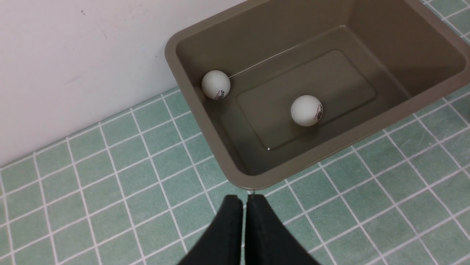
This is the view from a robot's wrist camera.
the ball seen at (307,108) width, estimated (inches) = 1.5
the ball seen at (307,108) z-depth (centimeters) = 41.2
